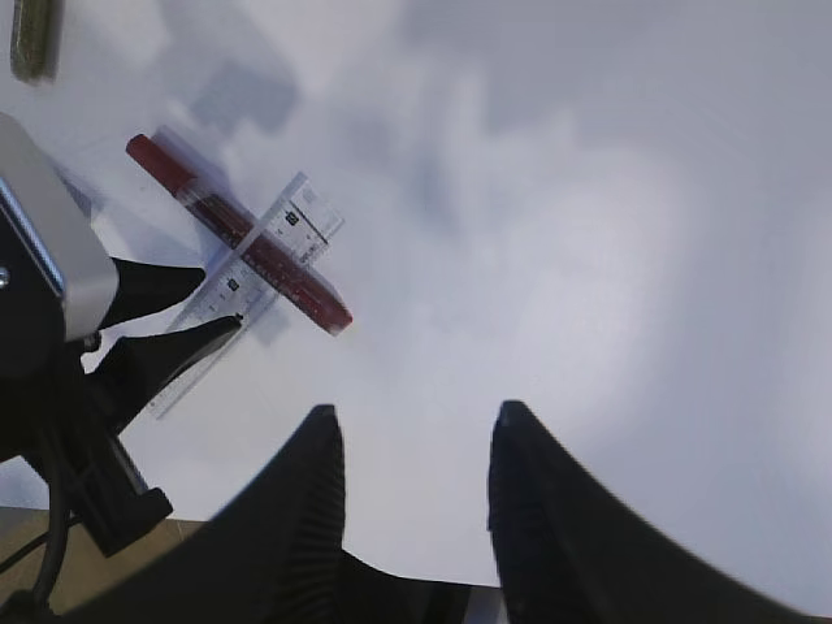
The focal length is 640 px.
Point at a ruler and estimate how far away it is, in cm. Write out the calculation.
Position in the image: (304, 224)
Endpoints: (208, 276), (255, 321)
Size in the image = √((255 − 208)² + (321 − 276)²) = 65 px
True size ≈ 3.1 cm
Distance from the camera = focal length × true size / size in the image = 640 × 3.1 / 65 = 30.5 cm
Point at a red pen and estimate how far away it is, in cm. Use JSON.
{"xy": [198, 198], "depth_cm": 29.2}
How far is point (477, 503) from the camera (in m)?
0.302
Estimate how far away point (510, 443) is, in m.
0.099
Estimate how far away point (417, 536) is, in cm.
31.9
